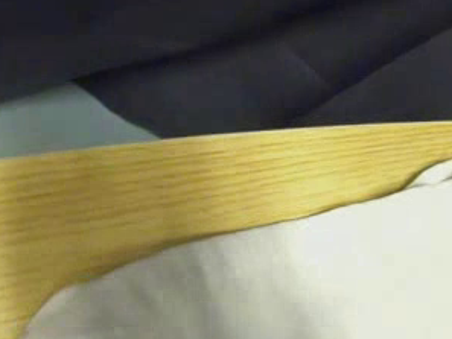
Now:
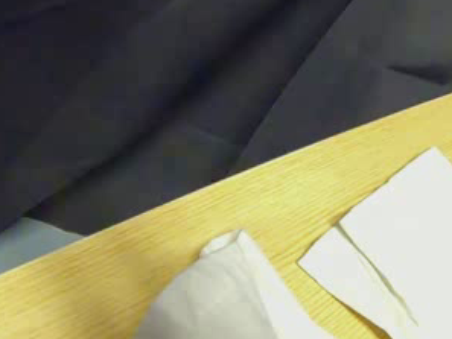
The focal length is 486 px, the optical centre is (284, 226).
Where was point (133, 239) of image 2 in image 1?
[270, 157]
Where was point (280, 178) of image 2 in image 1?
[446, 144]
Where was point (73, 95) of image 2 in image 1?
out of view
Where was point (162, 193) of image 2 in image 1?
[228, 108]
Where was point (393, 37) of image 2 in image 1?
out of view
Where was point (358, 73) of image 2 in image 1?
out of view
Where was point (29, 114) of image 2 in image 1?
out of view
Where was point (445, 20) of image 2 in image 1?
out of view
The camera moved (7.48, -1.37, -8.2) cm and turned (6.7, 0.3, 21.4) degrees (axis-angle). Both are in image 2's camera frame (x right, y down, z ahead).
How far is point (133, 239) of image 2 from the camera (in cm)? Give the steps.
In image 1: (270, 157)
Lens distortion: too large to triangulate
Depth by eye ≈ 27.3 cm
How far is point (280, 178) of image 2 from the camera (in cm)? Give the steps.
In image 1: (446, 144)
Lens distortion: too large to triangulate
Depth by eye ≈ 35.6 cm
